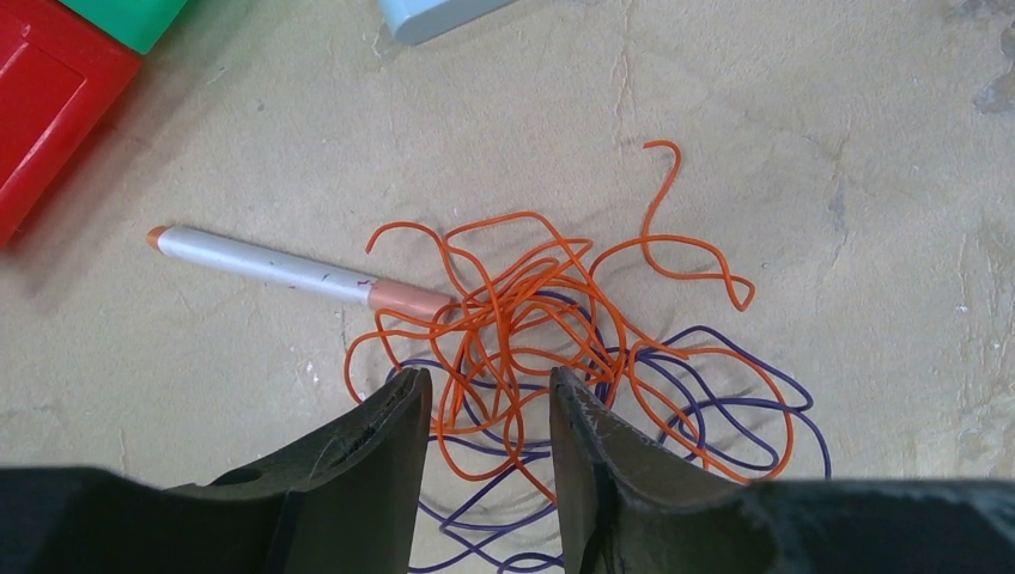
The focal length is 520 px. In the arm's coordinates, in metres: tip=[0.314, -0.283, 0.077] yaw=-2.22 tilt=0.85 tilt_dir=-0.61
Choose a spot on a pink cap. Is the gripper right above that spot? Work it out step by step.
Pink cap: at (400, 298)
Spot straight below the gripper: (500, 357)
Error right in the image: about -0.039 m
Error up in the image: about 0.023 m
Image right, in the arm's axes = (cos(yaw), sin(yaw)) = (cos(-2.22), sin(-2.22)) = (-0.605, -0.797)
Image up, in the arm's axes = (-sin(yaw), cos(yaw)) = (0.797, -0.605)
Move = error right * image right + error up * image up = -0.039 * (-0.605, -0.797) + 0.023 * (0.797, -0.605) = (0.042, 0.017) m
New position = tip + move = (0.314, -0.283) + (0.042, 0.017) = (0.356, -0.266) m
Distance to move = sqrt(0.042^2 + 0.017^2) = 0.045 m
Lined up (within 0.02 m)? 0.045 >= 0.02, so no
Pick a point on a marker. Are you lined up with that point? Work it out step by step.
Marker: at (210, 250)
Spot straight below the gripper: (500, 357)
Error right in the image: about -0.115 m
Error up in the image: about 0.041 m
Image right, in the arm's axes = (cos(yaw), sin(yaw)) = (cos(-2.22), sin(-2.22)) = (-0.605, -0.797)
Image up, in the arm's axes = (-sin(yaw), cos(yaw)) = (0.797, -0.605)
Move = error right * image right + error up * image up = -0.115 * (-0.605, -0.797) + 0.041 * (0.797, -0.605) = (0.102, 0.067) m
New position = tip + move = (0.314, -0.283) + (0.102, 0.067) = (0.416, -0.216) m
Distance to move = sqrt(0.102^2 + 0.067^2) = 0.122 m
Lined up (within 0.02 m)? 0.122 >= 0.02, so no
